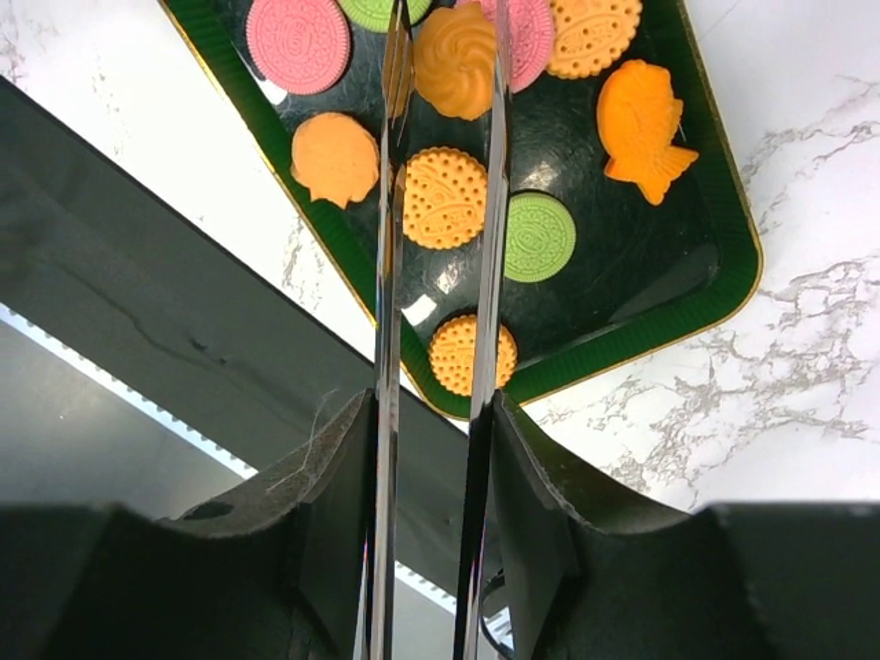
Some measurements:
Question: Find the left/right offset of the round pink cookie at <297, 37> relative to the tips of the gripper.
[a] 0.057 m right [b] 0.057 m left
Answer: [b]

Question: you're the gripper. is the orange fish-shaped cookie at <640, 110> less than 0.08 m from your fingertips?
[a] Yes [b] No
Answer: [b]

Question: Is the gripper going to be short of the round pink cookie at <297, 37> even after moving 0.1 m in the direction it points?
[a] Yes [b] No
Answer: [a]

Question: State the lateral offset of the ridged orange cookie at <594, 28> with respect to the gripper tips.
[a] 0.067 m right [b] 0.067 m left
Answer: [a]

